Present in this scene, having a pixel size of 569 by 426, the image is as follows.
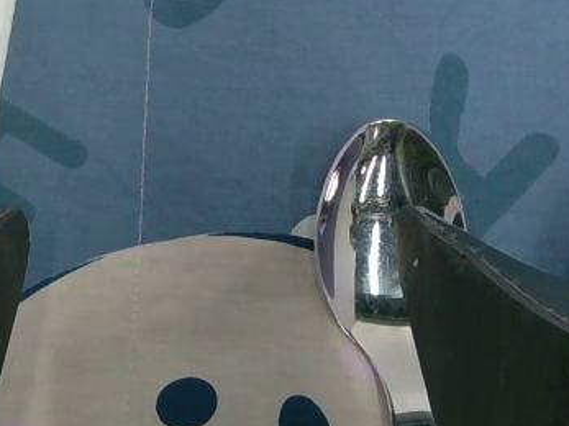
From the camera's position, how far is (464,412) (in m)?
0.117

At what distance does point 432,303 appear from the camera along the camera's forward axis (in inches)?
5.15

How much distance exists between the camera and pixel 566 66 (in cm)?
21.5

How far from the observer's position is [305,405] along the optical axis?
6.88 inches

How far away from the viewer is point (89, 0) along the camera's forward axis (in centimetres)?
20.7

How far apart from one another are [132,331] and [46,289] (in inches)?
1.08

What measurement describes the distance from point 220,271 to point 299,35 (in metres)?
0.083

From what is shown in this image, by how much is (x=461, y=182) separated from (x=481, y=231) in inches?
0.61

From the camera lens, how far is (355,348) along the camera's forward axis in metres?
0.181

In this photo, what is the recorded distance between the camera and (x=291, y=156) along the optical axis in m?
0.197

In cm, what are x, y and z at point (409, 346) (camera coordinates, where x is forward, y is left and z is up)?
(18.2, -3.3, -3.5)

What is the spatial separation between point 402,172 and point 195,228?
0.197 ft

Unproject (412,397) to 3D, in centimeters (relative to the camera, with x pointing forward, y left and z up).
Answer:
(17.8, -3.3, -4.8)

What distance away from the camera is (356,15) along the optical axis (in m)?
0.214

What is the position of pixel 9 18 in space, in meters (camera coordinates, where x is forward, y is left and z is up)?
(0.204, 0.094, 0.066)

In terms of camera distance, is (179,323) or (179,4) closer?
(179,323)

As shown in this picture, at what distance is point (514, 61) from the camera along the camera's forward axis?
0.213m

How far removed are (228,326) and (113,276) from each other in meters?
0.035

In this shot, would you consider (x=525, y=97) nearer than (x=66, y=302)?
No

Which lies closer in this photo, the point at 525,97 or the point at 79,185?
the point at 79,185
